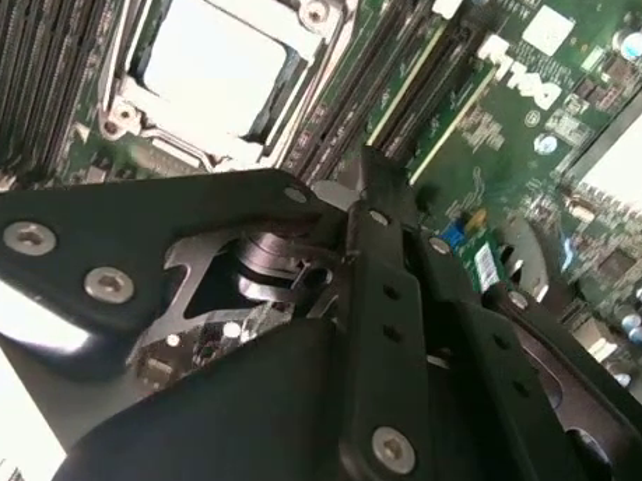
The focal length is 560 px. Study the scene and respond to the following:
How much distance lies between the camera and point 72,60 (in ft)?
0.670

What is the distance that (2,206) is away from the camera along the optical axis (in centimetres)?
7.9

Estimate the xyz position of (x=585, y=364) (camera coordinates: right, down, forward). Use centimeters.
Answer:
(5.3, 2.5, 11.1)

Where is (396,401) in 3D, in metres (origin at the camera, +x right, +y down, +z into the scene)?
(0.010, 0.021, 0.074)

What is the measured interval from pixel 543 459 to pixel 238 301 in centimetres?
6.1

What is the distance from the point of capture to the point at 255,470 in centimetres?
6.5

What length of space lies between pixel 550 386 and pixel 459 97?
104 mm

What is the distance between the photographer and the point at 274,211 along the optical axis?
0.111m

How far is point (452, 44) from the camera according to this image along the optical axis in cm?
18.2

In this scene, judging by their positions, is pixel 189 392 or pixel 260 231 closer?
pixel 189 392

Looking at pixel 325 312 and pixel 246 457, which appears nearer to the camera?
pixel 246 457

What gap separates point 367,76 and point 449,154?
45mm

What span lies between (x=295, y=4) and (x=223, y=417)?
0.501 ft

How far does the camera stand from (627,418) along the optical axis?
9.8 centimetres

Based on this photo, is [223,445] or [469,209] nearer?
[223,445]

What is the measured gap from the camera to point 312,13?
0.603 ft

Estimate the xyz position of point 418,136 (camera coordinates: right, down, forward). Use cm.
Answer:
(3.7, -3.9, 20.4)

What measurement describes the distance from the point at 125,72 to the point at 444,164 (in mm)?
126

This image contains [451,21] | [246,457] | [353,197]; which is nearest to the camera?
[246,457]

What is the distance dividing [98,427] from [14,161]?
202 mm

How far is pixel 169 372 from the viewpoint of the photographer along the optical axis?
0.912ft

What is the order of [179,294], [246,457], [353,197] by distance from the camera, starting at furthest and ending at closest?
[353,197] > [179,294] > [246,457]

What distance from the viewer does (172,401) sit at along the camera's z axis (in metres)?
0.069
